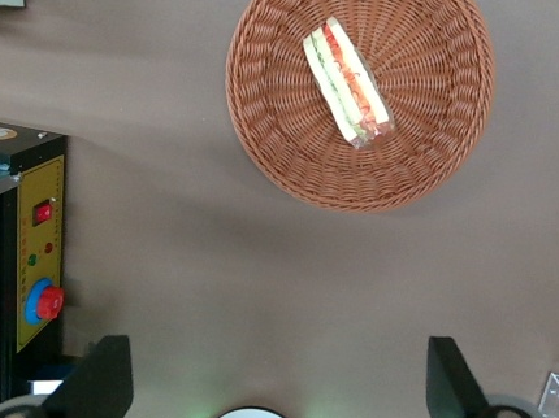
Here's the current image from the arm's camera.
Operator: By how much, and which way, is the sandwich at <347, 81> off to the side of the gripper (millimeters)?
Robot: From here, 42mm right.
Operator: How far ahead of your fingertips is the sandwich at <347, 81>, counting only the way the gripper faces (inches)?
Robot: Still 14.6in.
